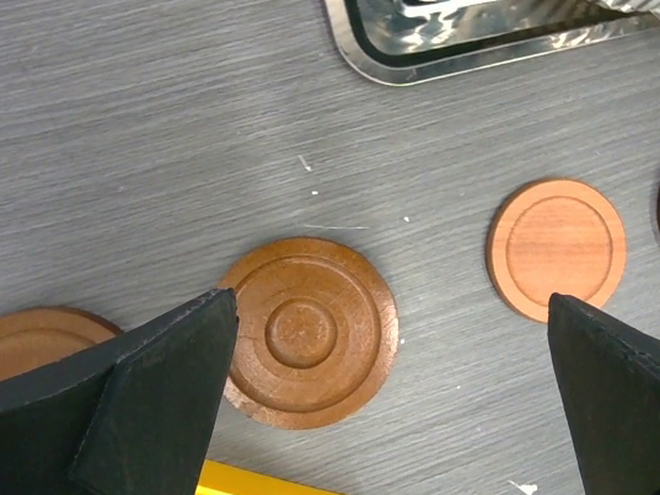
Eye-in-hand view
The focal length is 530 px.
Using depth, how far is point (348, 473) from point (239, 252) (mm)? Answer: 147 millimeters.
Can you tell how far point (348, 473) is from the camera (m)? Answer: 0.321 meters.
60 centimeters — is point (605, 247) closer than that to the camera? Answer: Yes.
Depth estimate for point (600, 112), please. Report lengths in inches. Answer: 12.3 inches.
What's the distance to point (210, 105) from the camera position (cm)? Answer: 30.6 centimeters.
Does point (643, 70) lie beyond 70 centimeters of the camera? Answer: No.
